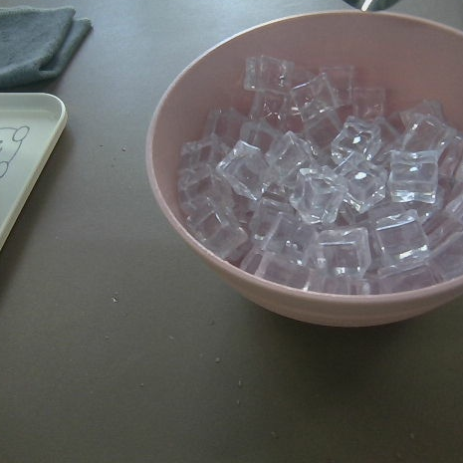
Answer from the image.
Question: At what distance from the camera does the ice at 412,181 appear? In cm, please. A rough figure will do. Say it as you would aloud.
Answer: twenty-five centimetres

